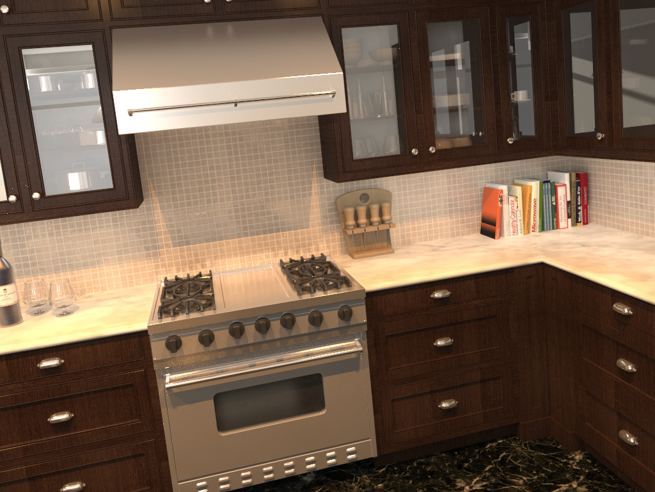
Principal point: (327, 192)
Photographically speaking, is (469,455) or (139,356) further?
(469,455)

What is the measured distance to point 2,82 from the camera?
7.77 feet

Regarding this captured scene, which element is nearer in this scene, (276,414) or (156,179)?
(276,414)

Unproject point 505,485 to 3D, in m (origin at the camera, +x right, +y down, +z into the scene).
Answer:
(0.78, 1.28, 2.47)

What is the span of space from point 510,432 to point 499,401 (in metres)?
0.22

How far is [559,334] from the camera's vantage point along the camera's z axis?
104 inches

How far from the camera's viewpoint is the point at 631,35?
240cm

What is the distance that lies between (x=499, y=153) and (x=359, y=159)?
0.75m

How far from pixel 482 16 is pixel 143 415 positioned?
2.42m

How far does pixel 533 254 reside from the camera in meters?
2.73

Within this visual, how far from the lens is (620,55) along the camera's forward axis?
2.47 metres

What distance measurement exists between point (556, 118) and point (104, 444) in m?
2.63

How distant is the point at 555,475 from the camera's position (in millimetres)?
2500

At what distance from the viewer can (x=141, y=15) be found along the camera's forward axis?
8.08 feet

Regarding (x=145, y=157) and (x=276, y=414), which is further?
(x=145, y=157)

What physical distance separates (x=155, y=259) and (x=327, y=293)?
1000 millimetres

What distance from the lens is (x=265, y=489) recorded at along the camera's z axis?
2596 millimetres

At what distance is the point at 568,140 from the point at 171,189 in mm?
2038

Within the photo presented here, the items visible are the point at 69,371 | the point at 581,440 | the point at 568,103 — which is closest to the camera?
the point at 69,371

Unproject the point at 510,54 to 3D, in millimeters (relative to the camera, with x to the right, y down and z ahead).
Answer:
(932, -702, 2884)

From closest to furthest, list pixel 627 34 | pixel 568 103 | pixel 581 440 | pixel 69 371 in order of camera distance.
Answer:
pixel 69 371 < pixel 627 34 < pixel 581 440 < pixel 568 103

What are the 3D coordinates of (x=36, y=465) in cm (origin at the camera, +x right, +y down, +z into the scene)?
(-117, 110, 227)

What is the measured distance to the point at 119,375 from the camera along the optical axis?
2.31 meters
